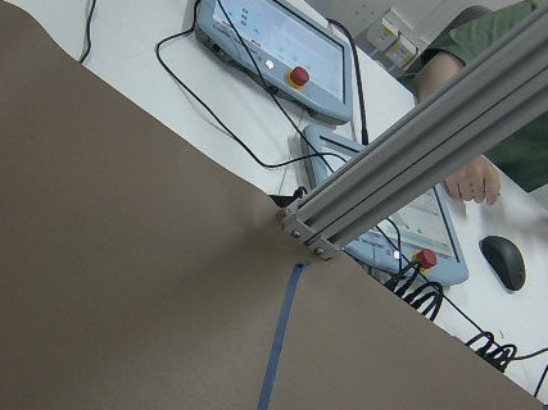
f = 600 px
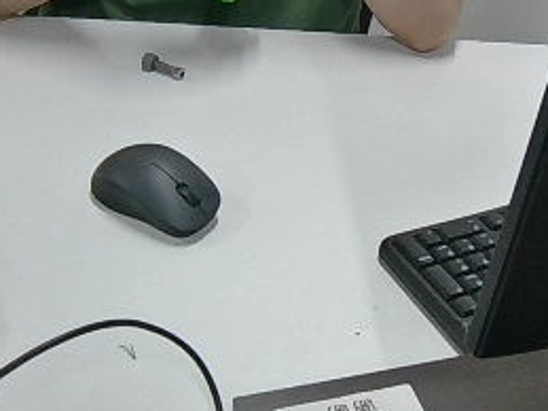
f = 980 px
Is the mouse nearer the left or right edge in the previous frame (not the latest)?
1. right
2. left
1
